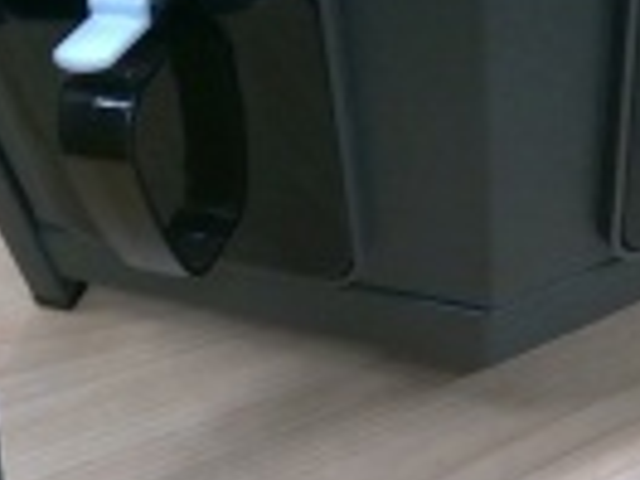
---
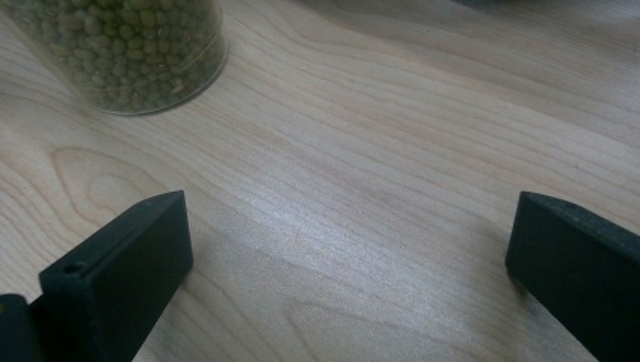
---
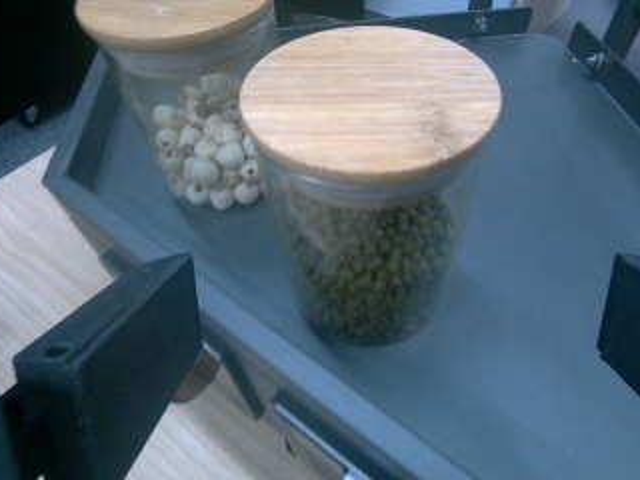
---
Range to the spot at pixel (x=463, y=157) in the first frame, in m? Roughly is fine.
0.20
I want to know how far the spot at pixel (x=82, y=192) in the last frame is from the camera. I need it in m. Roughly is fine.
0.18
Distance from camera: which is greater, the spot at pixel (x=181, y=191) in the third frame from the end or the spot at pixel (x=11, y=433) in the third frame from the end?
spot at pixel (x=11, y=433) in the third frame from the end
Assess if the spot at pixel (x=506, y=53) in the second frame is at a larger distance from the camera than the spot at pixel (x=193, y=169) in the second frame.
yes
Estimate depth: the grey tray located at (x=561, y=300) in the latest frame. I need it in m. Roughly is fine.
0.15
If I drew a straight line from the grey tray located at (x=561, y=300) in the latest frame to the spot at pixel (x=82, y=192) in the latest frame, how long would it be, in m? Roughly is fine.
0.19
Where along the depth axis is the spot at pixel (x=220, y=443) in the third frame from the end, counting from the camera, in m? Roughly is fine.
0.26
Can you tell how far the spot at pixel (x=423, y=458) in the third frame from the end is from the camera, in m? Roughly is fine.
0.25
